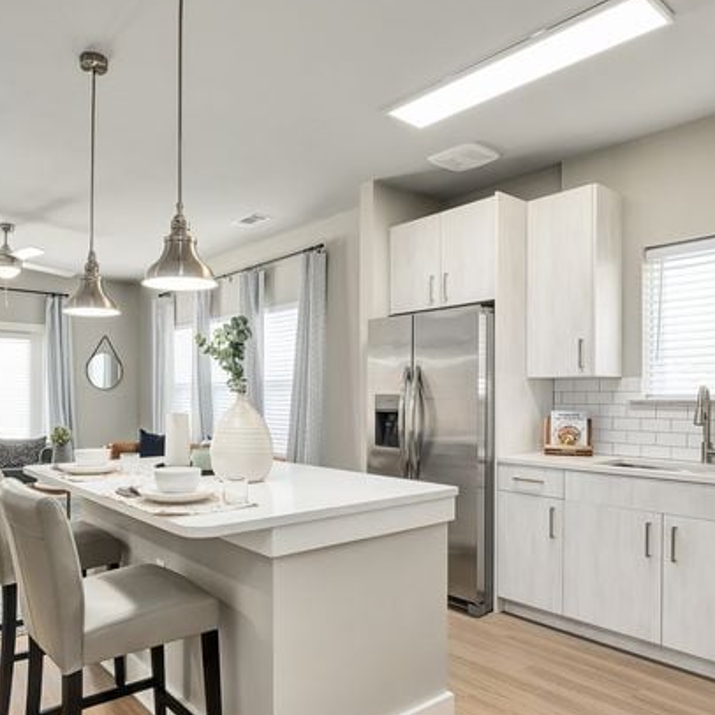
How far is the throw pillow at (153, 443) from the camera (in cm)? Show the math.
Edge pixels: (144, 429), (144, 457)
Physical span ≈ 28.0 cm
Span in pixels = 457 - 429 = 28 px
Focal length ≈ 630 px
Depth = focal length × physical span / span in pixels = 630 × 28.0 / 28 = 630.0 cm
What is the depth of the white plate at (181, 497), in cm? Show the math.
Edge pixels: (139, 495), (215, 496)
Physical span ≈ 23.8 cm
Span in pixels = √((215 - 139)² + (496 - 495)²) = 76 px
Depth = focal length × physical span / span in pixels = 630 × 23.8 / 76 = 197.3 cm
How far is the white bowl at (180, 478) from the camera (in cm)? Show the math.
Edge pixels: (154, 480), (200, 480)
Physical span ≈ 14.9 cm
Span in pixels = 200 - 154 = 46 px
Depth = focal length × physical span / span in pixels = 630 × 14.9 / 46 = 204.1 cm
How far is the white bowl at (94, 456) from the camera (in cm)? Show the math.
Edge pixels: (74, 455), (109, 454)
Physical span ≈ 16.2 cm
Span in pixels = √((109 - 74)² + (455 - 454)²) = 35 px
Depth = focal length × physical span / span in pixels = 630 × 16.2 / 35 = 291.6 cm
